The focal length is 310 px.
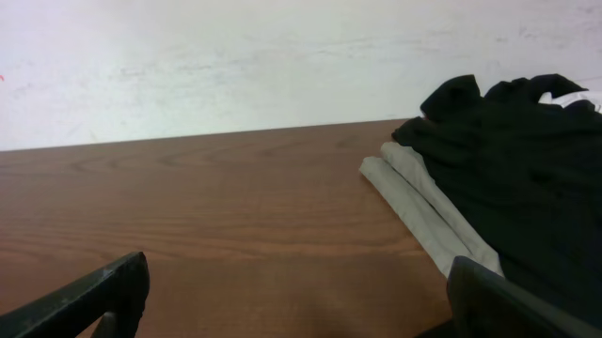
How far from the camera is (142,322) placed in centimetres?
27.8

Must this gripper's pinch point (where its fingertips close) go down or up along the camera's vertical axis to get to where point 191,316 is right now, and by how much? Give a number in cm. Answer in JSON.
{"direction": "down", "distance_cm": 10.2}

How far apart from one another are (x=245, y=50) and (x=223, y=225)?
33.3 centimetres

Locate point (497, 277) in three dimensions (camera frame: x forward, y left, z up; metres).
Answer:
(0.078, -0.051, -0.028)

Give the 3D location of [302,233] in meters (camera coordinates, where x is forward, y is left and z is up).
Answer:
(0.353, -0.005, -0.076)

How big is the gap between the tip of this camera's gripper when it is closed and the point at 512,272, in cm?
24.9

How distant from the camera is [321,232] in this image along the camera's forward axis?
350mm

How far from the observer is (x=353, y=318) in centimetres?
25.6

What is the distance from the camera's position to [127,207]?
0.444 m

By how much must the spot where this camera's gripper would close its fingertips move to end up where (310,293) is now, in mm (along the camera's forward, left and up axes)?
(189, -12, -82)

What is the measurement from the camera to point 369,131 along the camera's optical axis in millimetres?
554

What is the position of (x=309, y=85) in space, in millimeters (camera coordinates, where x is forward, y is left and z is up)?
(571, -22, 153)

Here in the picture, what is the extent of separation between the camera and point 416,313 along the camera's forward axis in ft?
0.831

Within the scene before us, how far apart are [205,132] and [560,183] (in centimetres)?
58.2

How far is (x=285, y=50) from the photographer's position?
544 millimetres

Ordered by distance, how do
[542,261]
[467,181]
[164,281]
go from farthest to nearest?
[467,181] → [164,281] → [542,261]

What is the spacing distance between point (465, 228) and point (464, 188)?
0.061 m

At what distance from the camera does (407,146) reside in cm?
43.6

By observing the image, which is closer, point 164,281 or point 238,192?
point 164,281

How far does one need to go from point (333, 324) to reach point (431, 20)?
1.591 feet

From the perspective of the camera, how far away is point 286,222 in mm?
374

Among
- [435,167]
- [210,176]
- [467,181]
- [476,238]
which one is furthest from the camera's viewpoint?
[210,176]

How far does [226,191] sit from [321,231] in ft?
0.555

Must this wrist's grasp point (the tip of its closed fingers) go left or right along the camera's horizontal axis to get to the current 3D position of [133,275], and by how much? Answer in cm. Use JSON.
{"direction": "left", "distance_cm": 4.7}

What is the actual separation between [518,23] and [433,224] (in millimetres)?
399

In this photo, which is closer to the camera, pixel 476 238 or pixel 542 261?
pixel 542 261

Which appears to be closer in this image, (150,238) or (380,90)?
(150,238)
